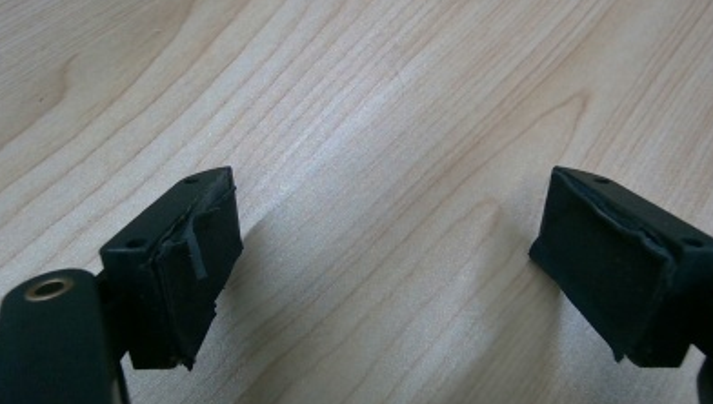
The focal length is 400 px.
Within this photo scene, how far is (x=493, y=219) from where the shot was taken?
0.10m

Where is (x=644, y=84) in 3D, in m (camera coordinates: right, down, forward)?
(0.091, -0.037, 0.123)

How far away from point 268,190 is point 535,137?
7.9 centimetres

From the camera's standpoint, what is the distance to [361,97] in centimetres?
12.2

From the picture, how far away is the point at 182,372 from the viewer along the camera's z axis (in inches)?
3.56

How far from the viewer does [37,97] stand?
0.404ft

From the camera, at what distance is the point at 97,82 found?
12.5 centimetres

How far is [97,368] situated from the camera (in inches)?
1.92

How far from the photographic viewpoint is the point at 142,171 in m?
0.11

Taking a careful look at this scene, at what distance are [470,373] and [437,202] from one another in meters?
0.04

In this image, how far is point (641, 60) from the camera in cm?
12.7

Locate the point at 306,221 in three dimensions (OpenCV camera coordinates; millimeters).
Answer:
(-13, 5, 105)

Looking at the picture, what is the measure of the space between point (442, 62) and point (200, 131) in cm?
7.8

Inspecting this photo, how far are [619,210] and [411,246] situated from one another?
0.05 metres

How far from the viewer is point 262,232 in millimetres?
104

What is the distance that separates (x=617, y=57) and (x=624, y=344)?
10.5 centimetres

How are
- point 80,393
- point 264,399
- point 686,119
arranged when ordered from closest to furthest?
point 80,393 < point 264,399 < point 686,119

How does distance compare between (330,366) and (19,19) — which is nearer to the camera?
(330,366)

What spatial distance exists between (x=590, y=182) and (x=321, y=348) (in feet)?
0.22

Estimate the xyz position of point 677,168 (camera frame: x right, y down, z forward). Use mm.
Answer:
(92, -10, 110)

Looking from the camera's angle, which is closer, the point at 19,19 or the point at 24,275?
the point at 24,275

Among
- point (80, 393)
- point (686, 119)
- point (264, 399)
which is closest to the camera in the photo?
point (80, 393)

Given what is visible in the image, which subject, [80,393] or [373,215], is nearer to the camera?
[80,393]
